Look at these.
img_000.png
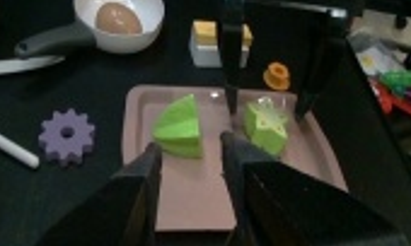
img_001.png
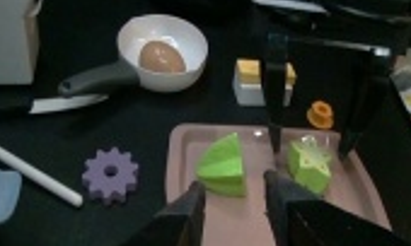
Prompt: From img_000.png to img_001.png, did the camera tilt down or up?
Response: up

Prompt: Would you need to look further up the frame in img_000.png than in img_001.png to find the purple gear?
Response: yes

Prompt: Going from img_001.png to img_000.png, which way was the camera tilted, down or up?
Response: down

